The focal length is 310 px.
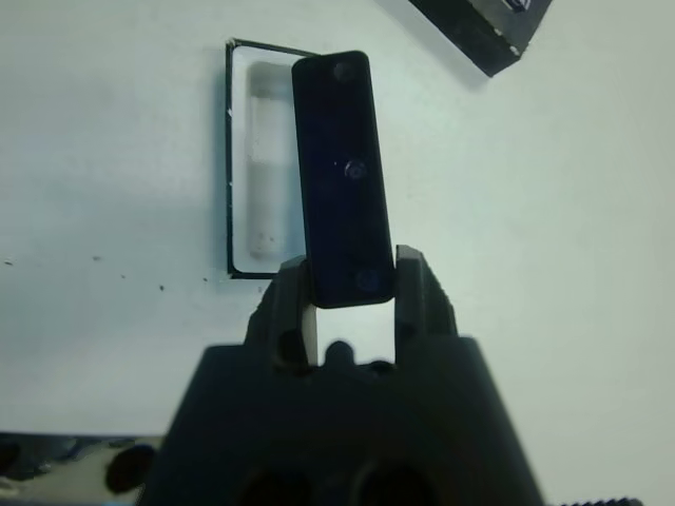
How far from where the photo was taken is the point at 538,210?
0.818 feet

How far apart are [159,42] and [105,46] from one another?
0.083ft

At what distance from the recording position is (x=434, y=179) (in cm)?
21.7

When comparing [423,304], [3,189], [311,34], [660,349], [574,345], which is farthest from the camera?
[660,349]

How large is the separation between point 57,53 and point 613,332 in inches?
17.97

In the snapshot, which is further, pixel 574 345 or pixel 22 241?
pixel 574 345

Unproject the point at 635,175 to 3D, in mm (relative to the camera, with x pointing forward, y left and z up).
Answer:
(278, -260, 86)

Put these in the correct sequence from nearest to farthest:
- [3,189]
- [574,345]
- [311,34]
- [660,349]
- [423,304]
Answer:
[423,304], [3,189], [311,34], [574,345], [660,349]

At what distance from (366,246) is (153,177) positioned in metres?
0.129

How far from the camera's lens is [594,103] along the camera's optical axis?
252 millimetres

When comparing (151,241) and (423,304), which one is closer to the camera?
(423,304)

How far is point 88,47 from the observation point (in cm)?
14.8

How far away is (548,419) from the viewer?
0.946 feet

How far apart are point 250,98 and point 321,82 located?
6.7cm

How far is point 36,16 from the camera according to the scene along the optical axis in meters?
0.138

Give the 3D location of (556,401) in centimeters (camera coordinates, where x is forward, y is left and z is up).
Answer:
(28.7, -19.2, -12.1)

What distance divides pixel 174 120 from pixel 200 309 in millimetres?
103

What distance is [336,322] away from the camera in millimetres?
210

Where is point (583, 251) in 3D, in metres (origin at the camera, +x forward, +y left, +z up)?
(0.271, -0.204, 0.017)

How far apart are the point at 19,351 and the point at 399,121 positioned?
250 millimetres

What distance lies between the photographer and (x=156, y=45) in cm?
15.7

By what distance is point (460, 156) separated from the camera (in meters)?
0.221

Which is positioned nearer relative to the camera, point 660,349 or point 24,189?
point 24,189
